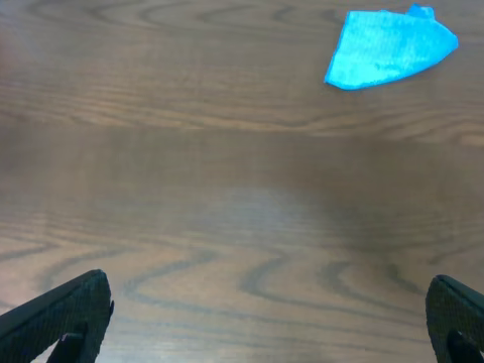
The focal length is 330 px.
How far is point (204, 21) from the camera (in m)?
0.576
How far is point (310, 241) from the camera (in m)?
0.402
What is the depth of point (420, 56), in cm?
51.2
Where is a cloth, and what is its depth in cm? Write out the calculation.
Position in the image: (392, 44)
Edge pixels: (336, 52), (457, 40)
Apparent size = √((457 - 336)² + (52 - 40)²) = 122 px
Real size ≈ 18.7 cm
Distance = focal length · real size / apparent size = 330 · 18.7 / 122 = 50.6 cm
